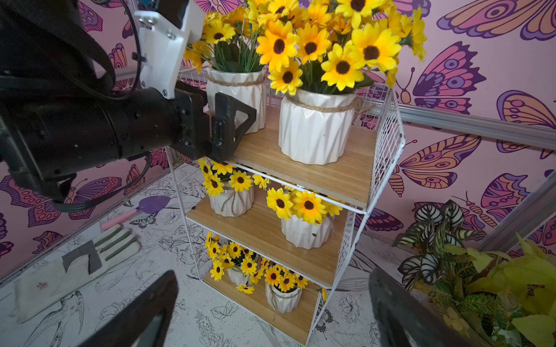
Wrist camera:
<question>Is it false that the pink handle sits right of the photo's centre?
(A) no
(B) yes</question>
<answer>(B) yes</answer>
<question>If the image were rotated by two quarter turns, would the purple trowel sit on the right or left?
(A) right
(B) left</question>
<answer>(A) right</answer>
